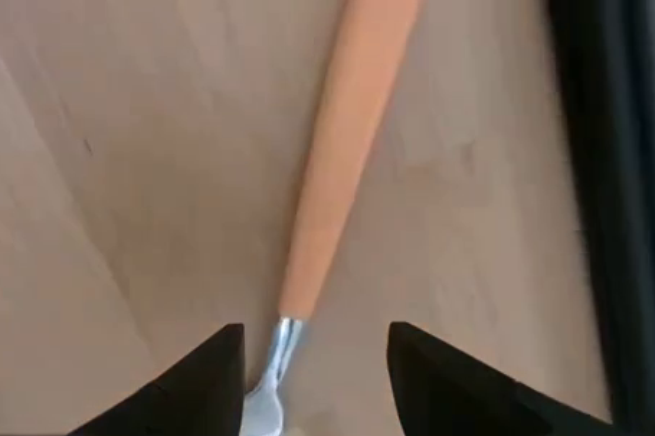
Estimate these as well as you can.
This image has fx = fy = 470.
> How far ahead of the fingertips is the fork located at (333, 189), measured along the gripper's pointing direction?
Roughly 4.4 cm.
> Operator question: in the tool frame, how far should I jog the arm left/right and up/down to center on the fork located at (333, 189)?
0.8 cm to the right / 2.7 cm up.
